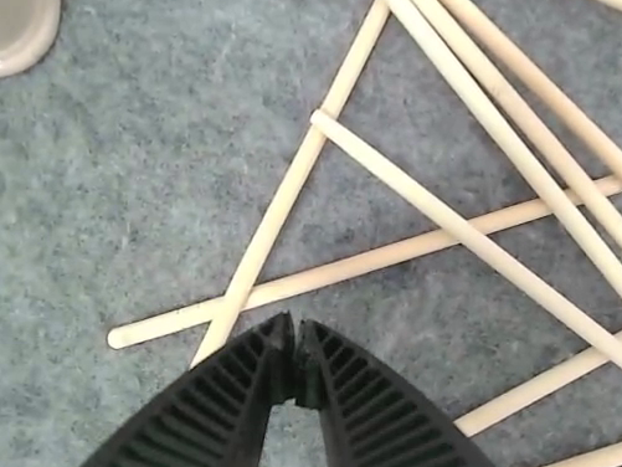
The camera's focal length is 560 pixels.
Q: distance from camera to pixel (109, 102)?
(1) 0.336 m
(2) 0.167 m
A: 2
Q: Give an estimate of the distance between pixel (108, 168) and pixel (222, 221).
(1) 0.063 m
(2) 0.036 m
A: 2
Q: Farther one, pixel (112, 456) or pixel (222, 221)?
(1) pixel (222, 221)
(2) pixel (112, 456)
A: 1
